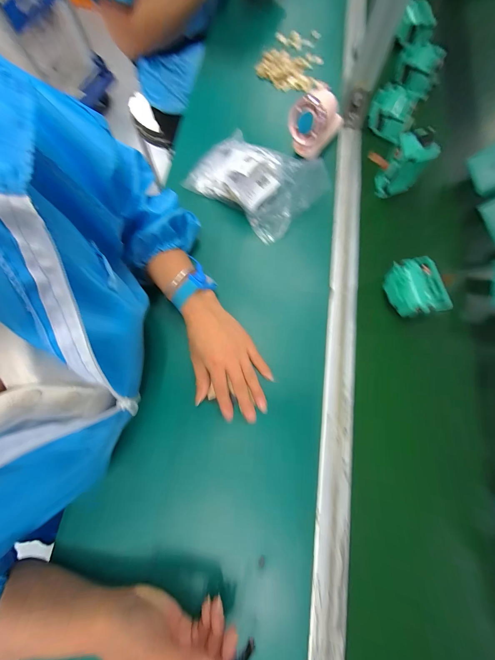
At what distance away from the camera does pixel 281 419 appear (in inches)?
16.17

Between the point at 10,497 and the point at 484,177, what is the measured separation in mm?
717

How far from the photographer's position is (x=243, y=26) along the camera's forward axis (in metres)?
0.529

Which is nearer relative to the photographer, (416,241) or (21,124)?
(21,124)

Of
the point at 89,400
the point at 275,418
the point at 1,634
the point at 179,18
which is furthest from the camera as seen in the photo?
the point at 179,18

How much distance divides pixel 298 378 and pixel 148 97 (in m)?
0.867

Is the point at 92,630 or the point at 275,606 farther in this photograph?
the point at 275,606

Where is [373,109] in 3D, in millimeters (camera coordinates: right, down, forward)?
(233, -408, 440)

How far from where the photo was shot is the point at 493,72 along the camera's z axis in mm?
675

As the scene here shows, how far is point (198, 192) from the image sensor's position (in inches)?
15.75

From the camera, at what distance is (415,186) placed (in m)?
0.441

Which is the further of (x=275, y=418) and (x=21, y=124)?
(x=275, y=418)

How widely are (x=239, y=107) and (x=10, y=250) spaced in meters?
0.731

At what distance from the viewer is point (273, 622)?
271mm

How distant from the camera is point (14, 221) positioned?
0.419 feet

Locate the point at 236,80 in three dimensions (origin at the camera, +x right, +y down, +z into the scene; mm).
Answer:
(-28, -614, 584)

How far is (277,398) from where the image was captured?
1.390ft

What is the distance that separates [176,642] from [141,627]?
0.036 meters

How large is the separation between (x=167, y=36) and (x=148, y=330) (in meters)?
0.721

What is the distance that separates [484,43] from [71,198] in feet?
3.670

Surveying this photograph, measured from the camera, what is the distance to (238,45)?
541 mm

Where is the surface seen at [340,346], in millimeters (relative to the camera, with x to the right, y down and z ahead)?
(133, 24, 338)

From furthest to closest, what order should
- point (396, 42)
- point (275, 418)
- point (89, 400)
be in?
point (396, 42) > point (275, 418) > point (89, 400)
